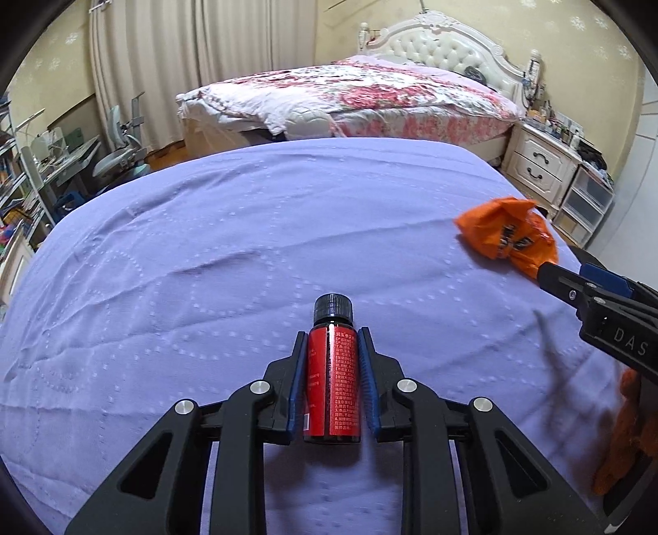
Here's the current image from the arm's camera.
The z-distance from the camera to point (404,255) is 7 in.
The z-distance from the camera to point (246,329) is 5 in.
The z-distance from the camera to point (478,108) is 32 in.
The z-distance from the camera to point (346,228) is 7 in.
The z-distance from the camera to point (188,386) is 4 in.
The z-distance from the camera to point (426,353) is 5 in.
